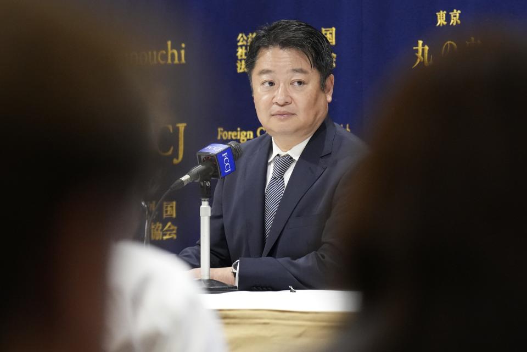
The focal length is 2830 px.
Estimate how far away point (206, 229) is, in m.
4.65
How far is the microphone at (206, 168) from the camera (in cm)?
466.8
